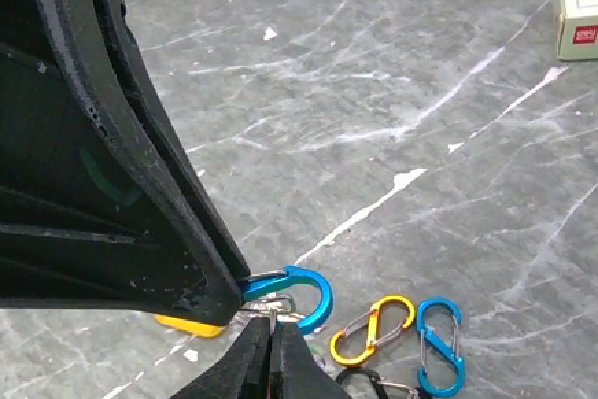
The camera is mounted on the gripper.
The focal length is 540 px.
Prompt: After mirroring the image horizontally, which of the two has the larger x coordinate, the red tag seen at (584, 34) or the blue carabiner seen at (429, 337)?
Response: the blue carabiner

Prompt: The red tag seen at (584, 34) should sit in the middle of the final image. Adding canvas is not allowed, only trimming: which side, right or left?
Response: left

